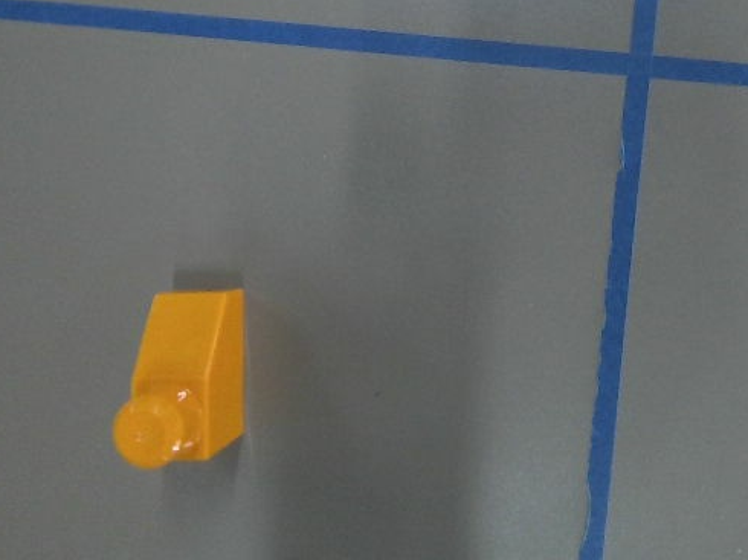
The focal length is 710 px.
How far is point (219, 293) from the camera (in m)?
0.294
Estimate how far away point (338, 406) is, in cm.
30.7
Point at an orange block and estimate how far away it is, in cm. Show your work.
Location: (183, 411)
Endpoints: (178, 293), (178, 460)
Span in the image = 460 − 293 = 167 px
Real span ≈ 6.7 cm
Distance = focal length × real span ÷ span in the image = 710 × 6.7 ÷ 167 = 28.5 cm
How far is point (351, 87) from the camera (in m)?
0.313
